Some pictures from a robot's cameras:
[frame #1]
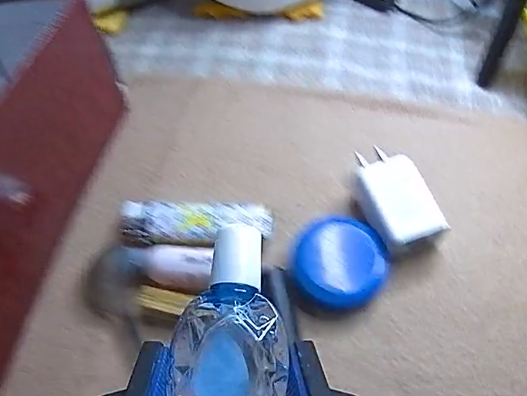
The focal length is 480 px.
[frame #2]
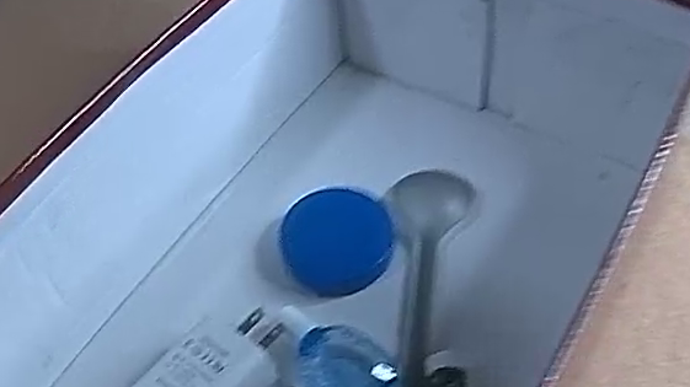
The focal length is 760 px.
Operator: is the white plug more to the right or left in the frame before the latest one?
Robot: Right
